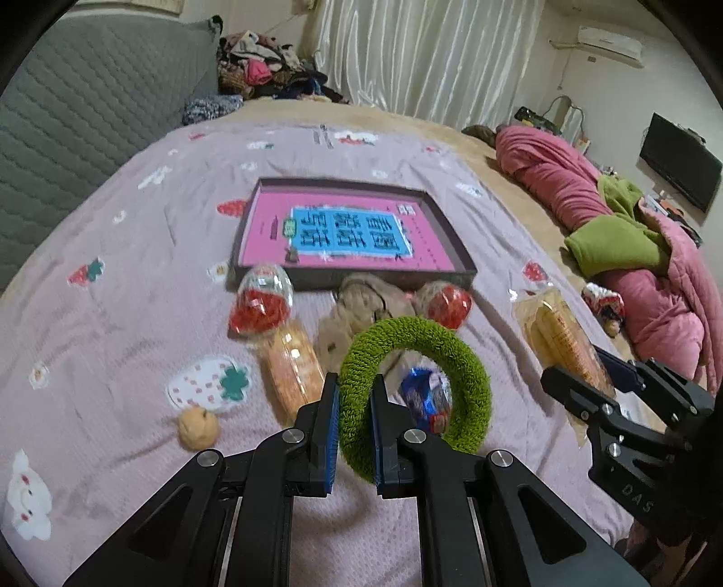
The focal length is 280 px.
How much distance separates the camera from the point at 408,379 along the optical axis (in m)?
0.231

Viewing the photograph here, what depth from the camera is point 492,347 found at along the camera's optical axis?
0.288m

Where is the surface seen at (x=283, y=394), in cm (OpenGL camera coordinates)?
(-5.7, -6.5, -20.3)

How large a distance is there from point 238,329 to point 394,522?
0.687ft

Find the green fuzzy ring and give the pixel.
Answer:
(416, 384)

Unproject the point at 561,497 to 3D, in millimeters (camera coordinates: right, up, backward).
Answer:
(208, -192, -176)

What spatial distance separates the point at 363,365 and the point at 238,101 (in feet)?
4.948

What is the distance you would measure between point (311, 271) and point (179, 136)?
741mm

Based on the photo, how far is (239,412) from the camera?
202 mm

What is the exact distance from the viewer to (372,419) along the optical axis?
0.092 metres

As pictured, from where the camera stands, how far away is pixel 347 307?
0.252 m

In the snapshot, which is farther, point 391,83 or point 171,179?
point 391,83

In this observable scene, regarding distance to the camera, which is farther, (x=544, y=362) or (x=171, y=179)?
(x=171, y=179)

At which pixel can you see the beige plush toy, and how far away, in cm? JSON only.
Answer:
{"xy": [361, 311], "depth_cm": 24.8}

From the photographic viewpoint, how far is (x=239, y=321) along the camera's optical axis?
24.1 centimetres

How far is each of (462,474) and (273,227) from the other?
38.4cm

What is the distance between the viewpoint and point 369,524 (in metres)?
0.155

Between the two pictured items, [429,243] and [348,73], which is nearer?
[429,243]

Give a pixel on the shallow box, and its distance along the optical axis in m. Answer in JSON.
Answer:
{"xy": [452, 246], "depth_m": 0.405}

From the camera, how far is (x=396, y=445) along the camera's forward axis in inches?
2.91
